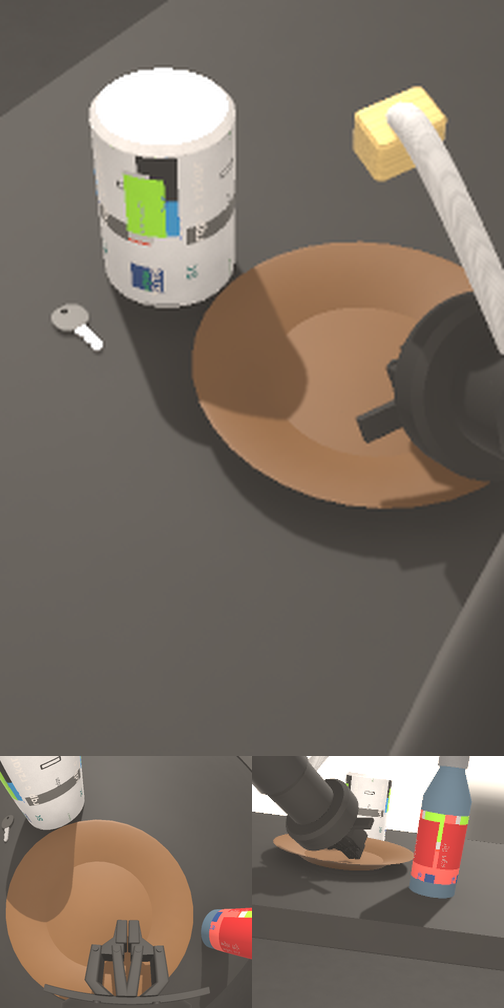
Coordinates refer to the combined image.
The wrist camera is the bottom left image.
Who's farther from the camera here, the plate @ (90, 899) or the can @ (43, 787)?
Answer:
Between the plate @ (90, 899) and the can @ (43, 787), the greater distance from the camera belongs to the plate.
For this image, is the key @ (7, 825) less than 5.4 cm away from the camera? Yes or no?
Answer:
No.
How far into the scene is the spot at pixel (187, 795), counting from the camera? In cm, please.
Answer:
The distance between the lens and the spot at pixel (187, 795) is 18.2 cm.
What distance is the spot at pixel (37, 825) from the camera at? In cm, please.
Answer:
The estimated depth of the spot at pixel (37, 825) from the camera is 12.6 cm.
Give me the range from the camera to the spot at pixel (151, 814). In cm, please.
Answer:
From where the picture was taken, the spot at pixel (151, 814) is about 16.2 cm away.
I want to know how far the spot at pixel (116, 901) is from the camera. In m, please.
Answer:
From the viewpoint of this photo, the spot at pixel (116, 901) is 0.134 m away.
